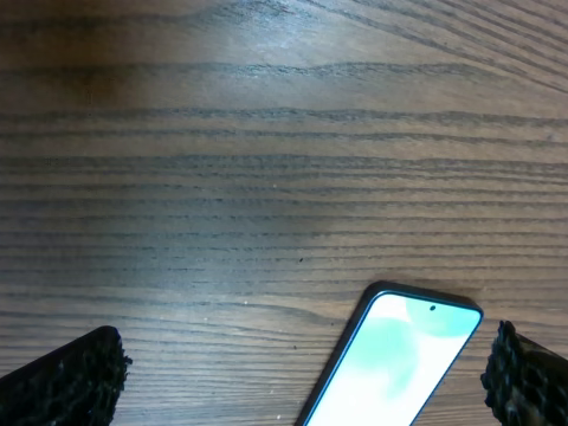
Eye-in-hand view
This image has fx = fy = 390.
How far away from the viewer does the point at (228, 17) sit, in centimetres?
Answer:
About 12.8 centimetres.
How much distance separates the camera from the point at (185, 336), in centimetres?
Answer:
About 18.2 centimetres.
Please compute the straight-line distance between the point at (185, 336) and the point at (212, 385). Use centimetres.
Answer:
About 3.7 centimetres.
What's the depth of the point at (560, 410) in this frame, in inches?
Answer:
About 2.7 inches.
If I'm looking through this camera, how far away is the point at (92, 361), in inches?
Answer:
About 3.4 inches.
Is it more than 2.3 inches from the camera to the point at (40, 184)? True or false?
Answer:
True.
